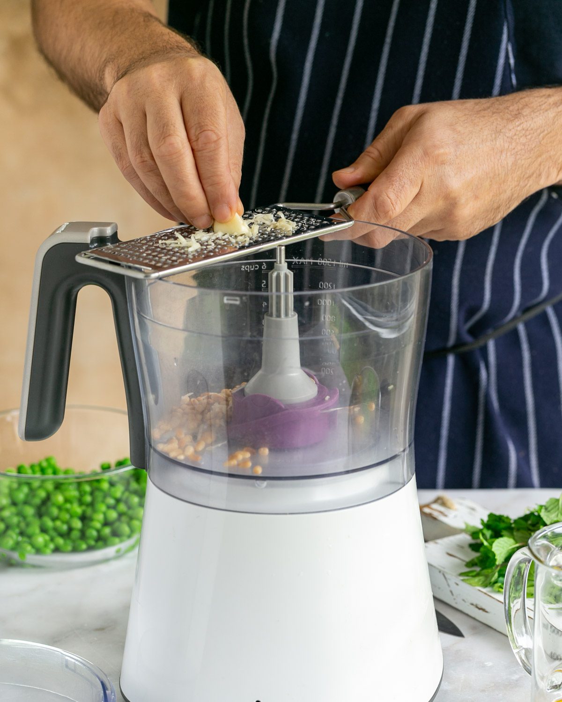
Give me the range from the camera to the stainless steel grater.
73.6 cm

